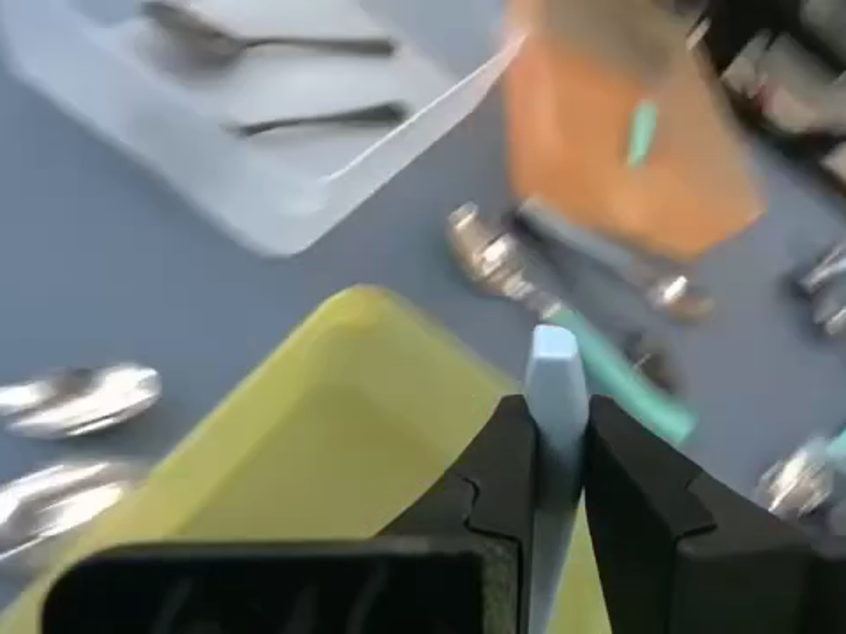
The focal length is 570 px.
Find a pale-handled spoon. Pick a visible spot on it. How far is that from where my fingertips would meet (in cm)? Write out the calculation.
Where the fingertips would meet: at (558, 422), depth ≈ 11.0 cm
Pale-handled spoon: at (67, 404), depth ≈ 20.8 cm
Ahead = object depth − fingertip depth = 20.8 − 11.0 = 9.8 cm
Right of the fingertips ≈ -17.2 cm
Down from the fingertips ≈ 1.1 cm
Distance = √(ahead² + right² + down²) = √(9.8² + (-17.2)² + 1.1²) = 19.8 cm
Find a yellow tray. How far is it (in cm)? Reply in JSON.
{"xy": [353, 416], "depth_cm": 26.1}
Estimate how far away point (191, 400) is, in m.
0.236
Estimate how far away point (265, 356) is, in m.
0.261
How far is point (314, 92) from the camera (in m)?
0.365
